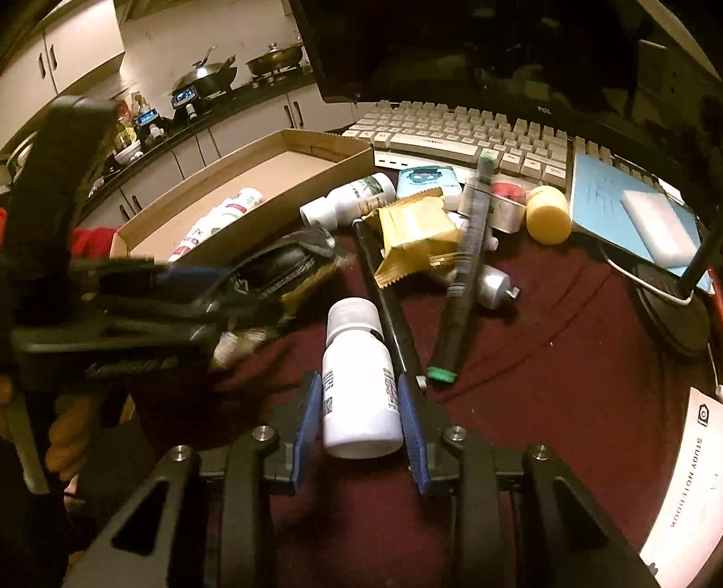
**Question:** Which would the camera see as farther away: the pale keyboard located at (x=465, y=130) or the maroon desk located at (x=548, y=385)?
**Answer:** The pale keyboard.

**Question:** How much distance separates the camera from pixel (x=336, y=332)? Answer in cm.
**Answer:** 13.8 cm.

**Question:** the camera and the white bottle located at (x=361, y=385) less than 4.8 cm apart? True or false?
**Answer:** False.

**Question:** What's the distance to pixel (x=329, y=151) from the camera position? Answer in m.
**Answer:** 0.331 m.

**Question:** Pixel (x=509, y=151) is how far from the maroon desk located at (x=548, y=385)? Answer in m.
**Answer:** 0.247 m.

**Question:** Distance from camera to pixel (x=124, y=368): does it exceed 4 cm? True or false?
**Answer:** True.

